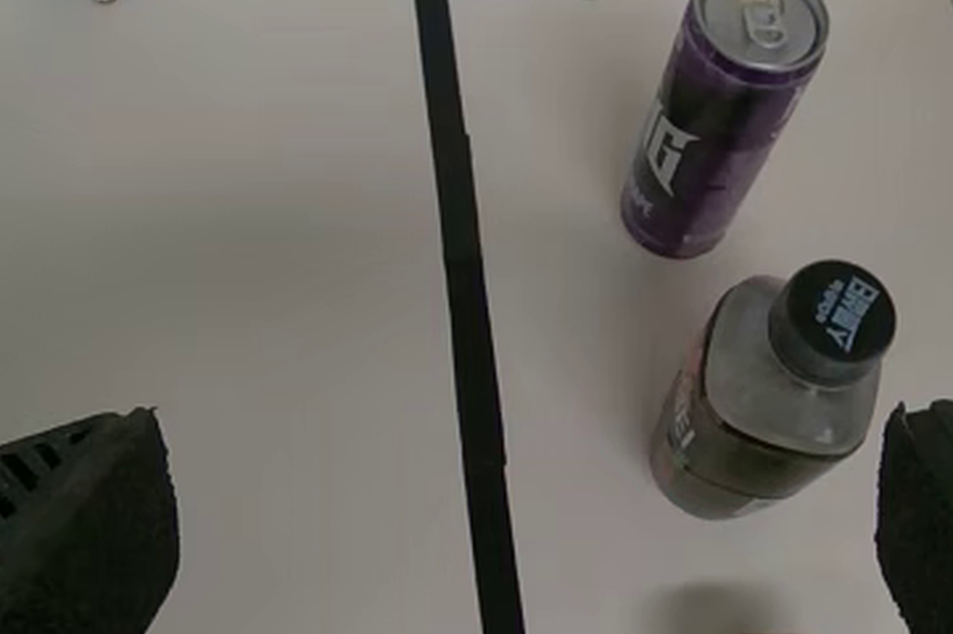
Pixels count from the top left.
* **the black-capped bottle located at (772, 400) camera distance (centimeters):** 37
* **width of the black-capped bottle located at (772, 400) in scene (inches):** 3
